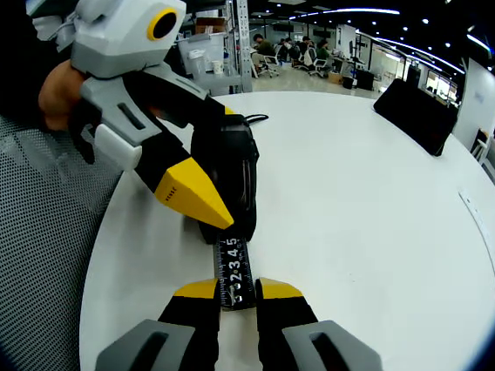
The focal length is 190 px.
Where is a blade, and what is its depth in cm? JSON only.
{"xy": [233, 267], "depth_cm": 12.1}
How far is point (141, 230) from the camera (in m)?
0.17
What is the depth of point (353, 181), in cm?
18.7
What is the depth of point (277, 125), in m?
0.29
